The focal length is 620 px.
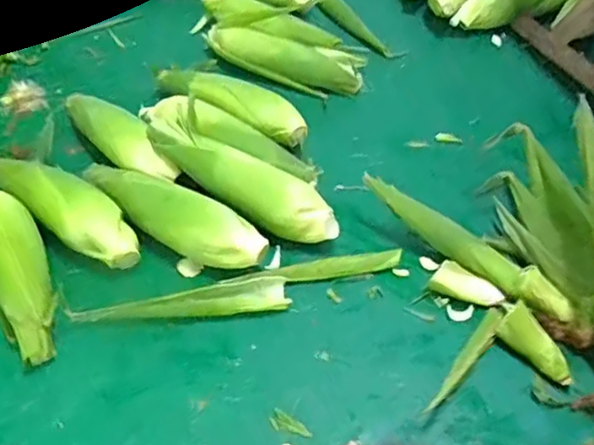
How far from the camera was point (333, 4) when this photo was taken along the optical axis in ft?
3.38

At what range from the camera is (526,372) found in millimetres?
583

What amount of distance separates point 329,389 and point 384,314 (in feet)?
0.33

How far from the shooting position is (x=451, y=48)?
1.01m

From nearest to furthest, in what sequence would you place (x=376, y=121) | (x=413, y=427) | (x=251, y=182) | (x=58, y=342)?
(x=413, y=427)
(x=58, y=342)
(x=251, y=182)
(x=376, y=121)

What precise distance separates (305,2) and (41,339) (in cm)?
68.9

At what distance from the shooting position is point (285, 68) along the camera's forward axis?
896 millimetres

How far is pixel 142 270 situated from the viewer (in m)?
0.67

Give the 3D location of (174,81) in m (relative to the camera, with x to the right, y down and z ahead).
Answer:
(-0.175, -0.201, 0.882)

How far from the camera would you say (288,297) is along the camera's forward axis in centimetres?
63.9

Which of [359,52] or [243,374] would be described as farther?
[359,52]

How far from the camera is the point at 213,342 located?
0.61m

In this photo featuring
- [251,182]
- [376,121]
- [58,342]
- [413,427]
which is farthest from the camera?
[376,121]

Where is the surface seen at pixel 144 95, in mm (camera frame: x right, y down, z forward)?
(-223, -186, 907)

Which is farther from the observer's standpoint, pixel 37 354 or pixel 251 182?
pixel 251 182

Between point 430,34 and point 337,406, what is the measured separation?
2.273ft

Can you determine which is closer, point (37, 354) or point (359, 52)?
point (37, 354)

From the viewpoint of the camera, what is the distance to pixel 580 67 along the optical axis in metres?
0.89

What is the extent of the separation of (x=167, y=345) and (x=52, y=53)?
59.8 centimetres

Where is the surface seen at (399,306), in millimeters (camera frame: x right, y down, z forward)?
(105, 86, 633)

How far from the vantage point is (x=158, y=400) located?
22.54 inches

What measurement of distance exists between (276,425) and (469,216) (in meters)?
0.34
